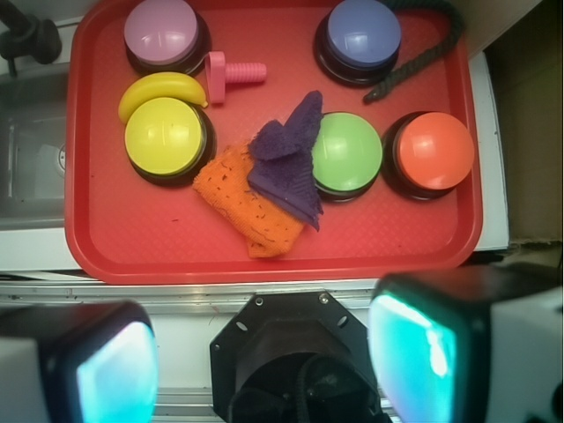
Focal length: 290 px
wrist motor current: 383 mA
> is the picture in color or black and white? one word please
color
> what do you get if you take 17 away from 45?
45 minus 17 is 28.
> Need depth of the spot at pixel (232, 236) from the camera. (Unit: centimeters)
28.4 centimetres
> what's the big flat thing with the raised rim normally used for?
carrying or holding things
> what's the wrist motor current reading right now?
the wrist motor current is 383 mA.
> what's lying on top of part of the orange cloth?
a purple cloth is lying on part of the orange cloth.
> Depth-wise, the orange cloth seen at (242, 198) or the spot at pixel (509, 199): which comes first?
The orange cloth seen at (242, 198)
